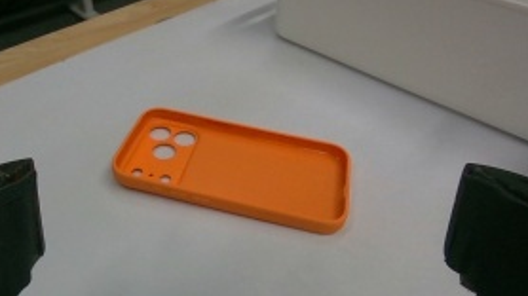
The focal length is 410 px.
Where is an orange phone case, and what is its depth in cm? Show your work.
Pixel: (257, 173)
Edge pixels: (124, 140), (349, 194)
Span in pixels = √((349 - 124)² + (194 - 140)²) = 231 px
Real span ≈ 15.6 cm
Depth = focal length × real span / span in pixels = 410 × 15.6 / 231 = 27.7 cm
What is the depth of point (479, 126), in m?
0.33
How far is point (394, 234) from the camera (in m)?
0.25
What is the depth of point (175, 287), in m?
0.22
